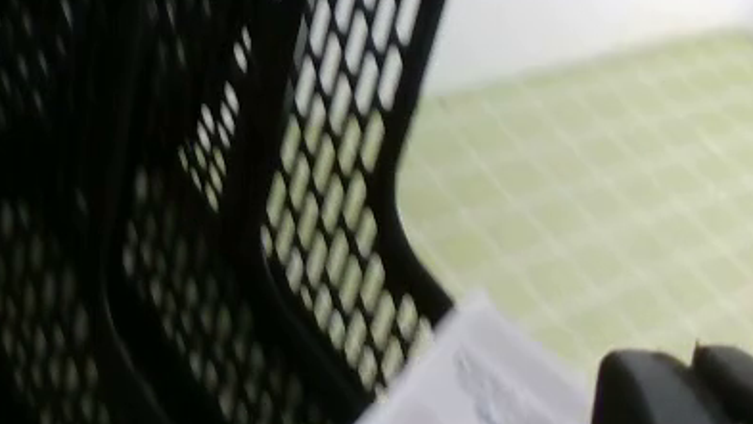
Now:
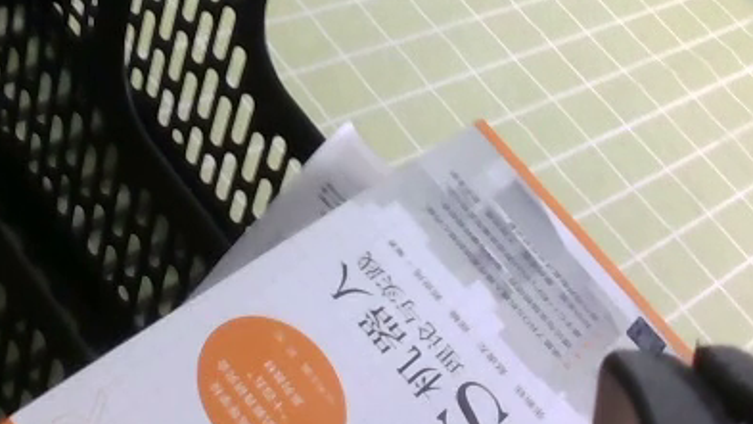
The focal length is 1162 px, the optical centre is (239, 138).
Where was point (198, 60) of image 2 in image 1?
[328, 225]
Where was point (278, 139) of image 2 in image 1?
[408, 300]
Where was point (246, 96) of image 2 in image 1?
[375, 261]
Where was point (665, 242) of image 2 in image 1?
out of view
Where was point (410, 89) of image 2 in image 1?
[536, 248]
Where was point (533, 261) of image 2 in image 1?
out of view
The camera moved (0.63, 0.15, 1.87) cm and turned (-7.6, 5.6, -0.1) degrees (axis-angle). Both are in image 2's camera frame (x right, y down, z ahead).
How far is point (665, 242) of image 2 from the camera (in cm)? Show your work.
Same point in image 1: out of view, so can't triangulate
Depth by eye ≈ 78.9 cm
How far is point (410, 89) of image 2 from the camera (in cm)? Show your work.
Same point in image 1: (536, 248)
Lens distortion: small
Corrected for the turn = (536, 248) rotated by (7.6, -5.6, 0.1) degrees = (417, 93)
Shift in x = 417 - 410 = 7 px, too small to triangulate
Depth by eye ≈ 78.4 cm
